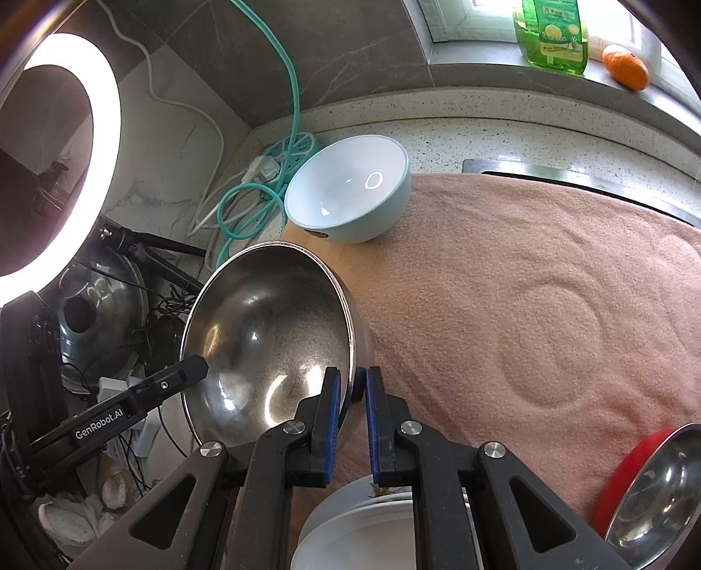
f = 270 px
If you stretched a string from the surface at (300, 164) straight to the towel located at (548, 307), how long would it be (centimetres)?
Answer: ~33.9 cm
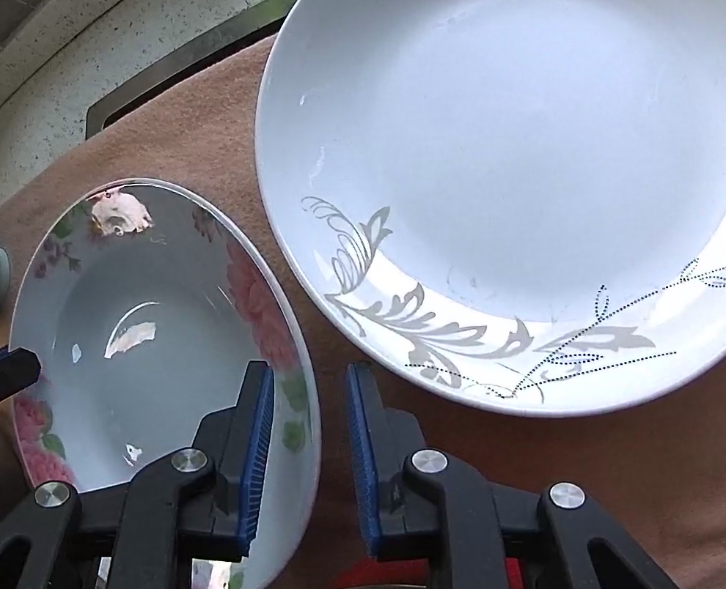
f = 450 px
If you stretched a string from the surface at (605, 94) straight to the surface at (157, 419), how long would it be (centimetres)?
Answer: ~21.8 cm
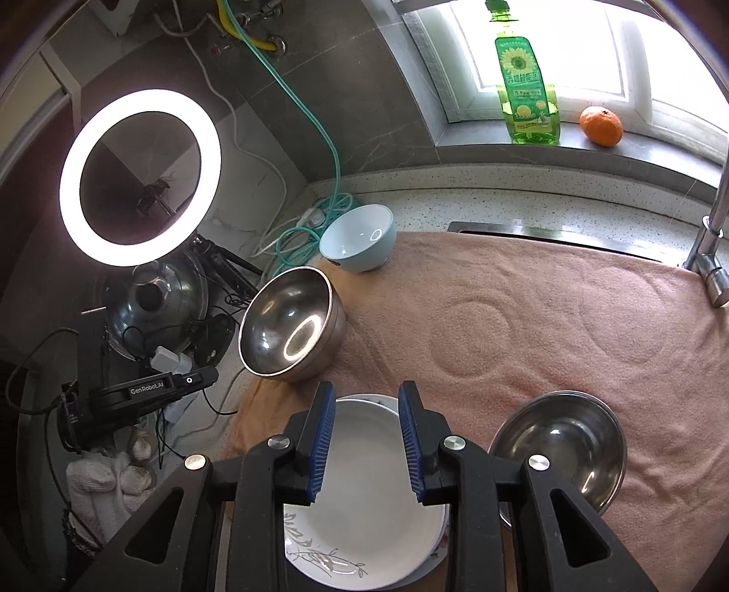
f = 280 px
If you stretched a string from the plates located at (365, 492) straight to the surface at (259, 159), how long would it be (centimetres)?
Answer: ~64.5 cm
